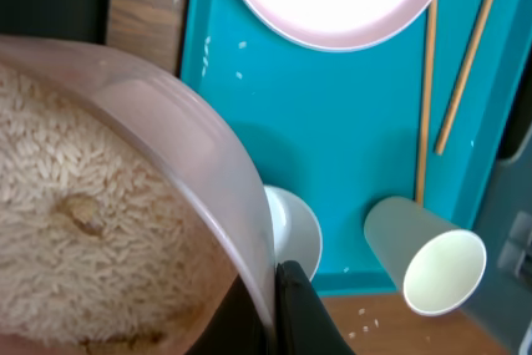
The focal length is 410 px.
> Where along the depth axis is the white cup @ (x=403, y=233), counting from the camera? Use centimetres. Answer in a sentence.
Seen from the camera, the white cup @ (x=403, y=233) lies at a depth of 32.8 centimetres.
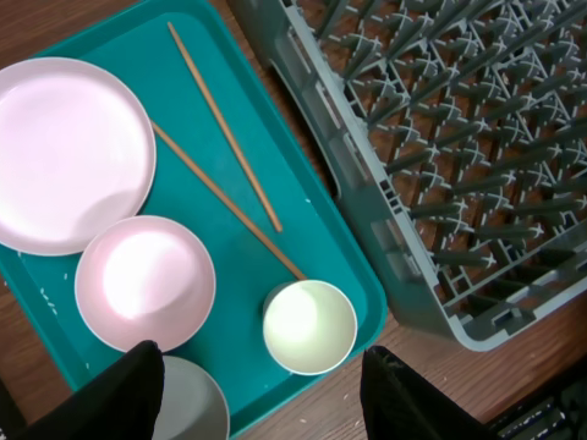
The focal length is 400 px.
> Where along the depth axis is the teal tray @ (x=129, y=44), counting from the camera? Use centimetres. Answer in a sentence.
Seen from the camera, the teal tray @ (x=129, y=44) lies at a depth of 40.1 centimetres.
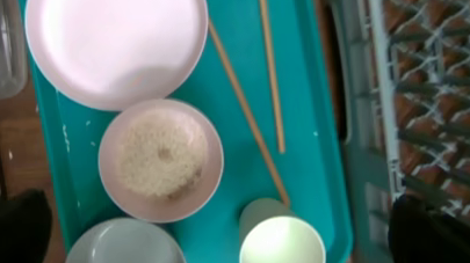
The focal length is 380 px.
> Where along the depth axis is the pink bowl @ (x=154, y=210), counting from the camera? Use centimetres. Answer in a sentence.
Seen from the camera, the pink bowl @ (x=154, y=210) lies at a depth of 37.7 centimetres.
